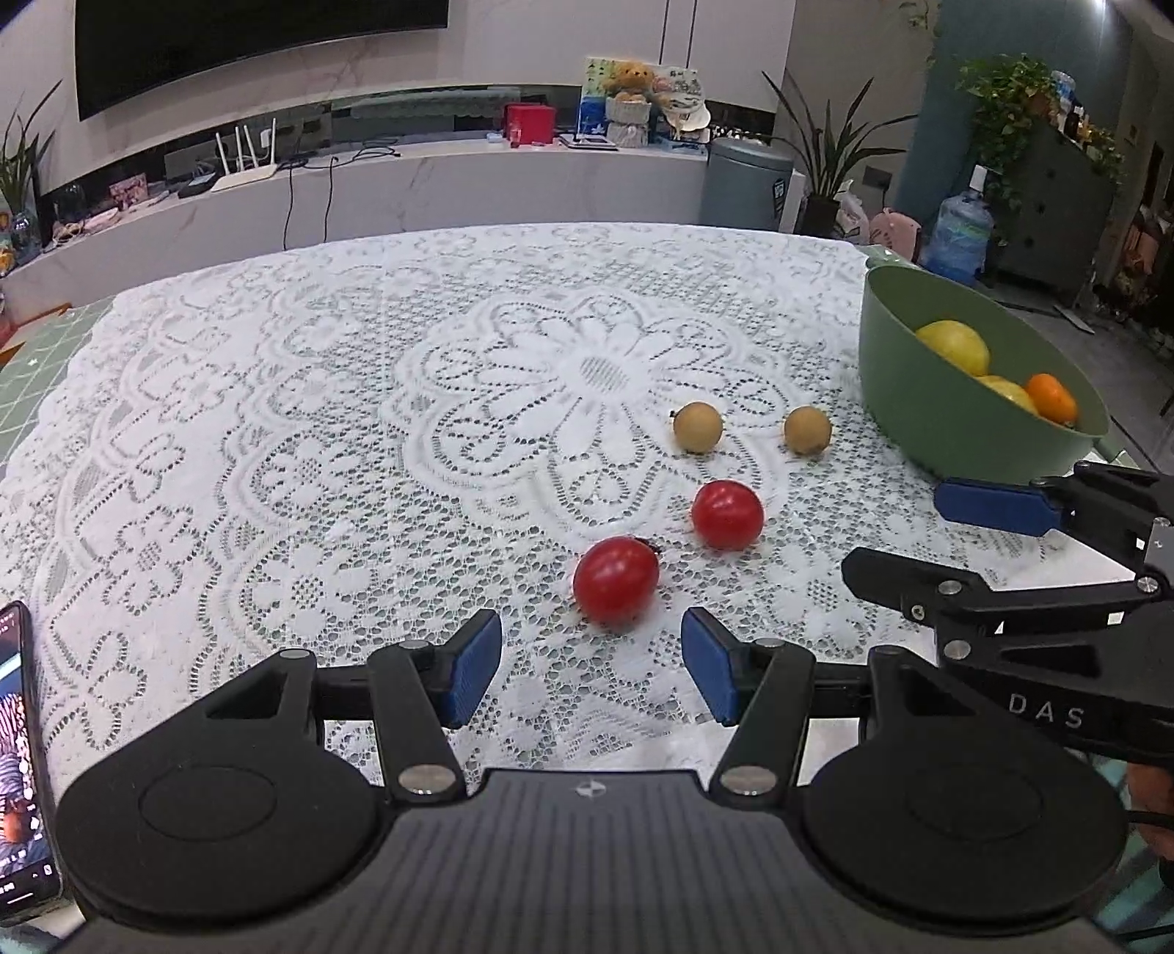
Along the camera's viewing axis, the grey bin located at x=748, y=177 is 130.8 cm out.
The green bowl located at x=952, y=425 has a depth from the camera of 24.8 cm.
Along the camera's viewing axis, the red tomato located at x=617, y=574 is 19.7 cm out.
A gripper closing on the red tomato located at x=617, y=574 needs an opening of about 3.1 cm.
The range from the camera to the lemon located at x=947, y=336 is 32.2 cm.
